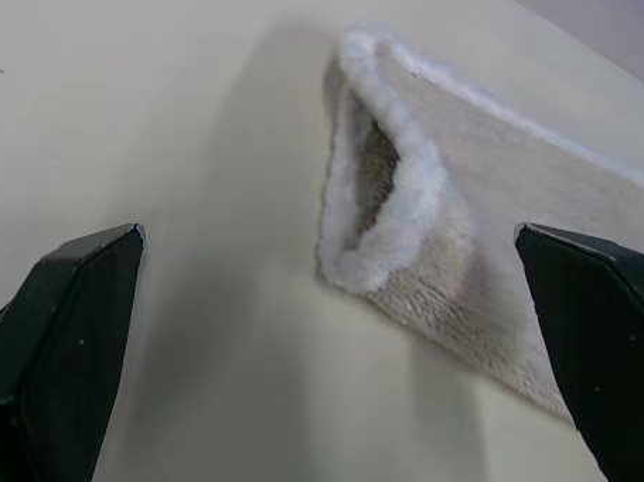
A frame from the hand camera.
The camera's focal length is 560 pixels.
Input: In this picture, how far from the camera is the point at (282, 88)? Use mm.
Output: 158 millimetres
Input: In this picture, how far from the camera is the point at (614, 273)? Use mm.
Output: 77 millimetres
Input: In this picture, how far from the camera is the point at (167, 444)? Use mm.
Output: 98 millimetres
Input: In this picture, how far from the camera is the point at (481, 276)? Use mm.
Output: 144 millimetres
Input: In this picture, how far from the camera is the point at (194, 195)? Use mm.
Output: 128 millimetres
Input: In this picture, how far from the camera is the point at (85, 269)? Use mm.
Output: 74 millimetres
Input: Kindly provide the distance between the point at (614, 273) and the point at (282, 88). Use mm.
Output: 107 millimetres
